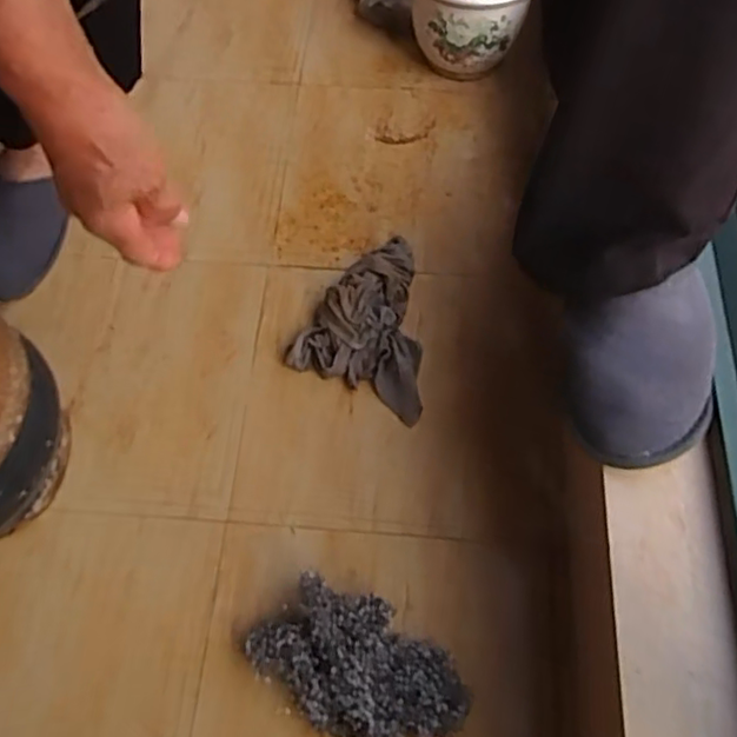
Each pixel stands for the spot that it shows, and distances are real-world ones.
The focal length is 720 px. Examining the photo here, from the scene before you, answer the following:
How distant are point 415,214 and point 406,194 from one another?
0.097ft

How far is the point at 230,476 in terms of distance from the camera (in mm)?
688

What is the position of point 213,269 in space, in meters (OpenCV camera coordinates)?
(-0.175, -0.112, 0.809)

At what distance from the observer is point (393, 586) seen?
636 millimetres

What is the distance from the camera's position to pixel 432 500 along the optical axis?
678 millimetres

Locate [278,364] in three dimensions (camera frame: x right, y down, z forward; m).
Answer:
(-0.094, -0.004, 0.748)

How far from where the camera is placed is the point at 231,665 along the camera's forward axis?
60.8 centimetres

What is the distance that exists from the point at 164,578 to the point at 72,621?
0.280 ft

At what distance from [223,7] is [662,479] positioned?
35.32 inches

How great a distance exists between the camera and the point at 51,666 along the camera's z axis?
60.8cm

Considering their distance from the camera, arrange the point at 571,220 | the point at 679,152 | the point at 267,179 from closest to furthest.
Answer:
the point at 679,152, the point at 571,220, the point at 267,179

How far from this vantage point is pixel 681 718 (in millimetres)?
445

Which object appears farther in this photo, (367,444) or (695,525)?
(367,444)

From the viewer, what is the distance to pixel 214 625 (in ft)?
2.044

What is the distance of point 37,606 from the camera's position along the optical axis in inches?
24.92

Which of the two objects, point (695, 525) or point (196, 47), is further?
point (196, 47)

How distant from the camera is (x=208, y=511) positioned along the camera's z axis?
0.671 m

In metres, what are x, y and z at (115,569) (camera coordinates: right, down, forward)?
(-0.230, 0.183, 0.648)

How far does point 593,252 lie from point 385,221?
0.360 metres

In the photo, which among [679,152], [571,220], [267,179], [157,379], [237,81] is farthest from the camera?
[237,81]

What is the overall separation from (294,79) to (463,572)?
668 millimetres

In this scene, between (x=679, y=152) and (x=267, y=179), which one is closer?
(x=679, y=152)

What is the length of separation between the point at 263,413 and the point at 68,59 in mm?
419
